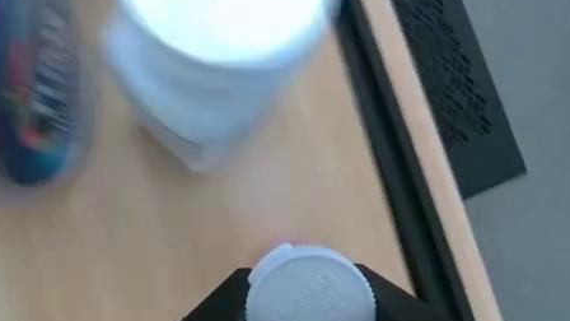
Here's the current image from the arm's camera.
sensor-to-ridged round grey-capped bottle at (309, 313) distance: 8.3 cm
the ridged round grey-capped bottle at (309, 313) sideways distance from gripper: right: 0.1 cm
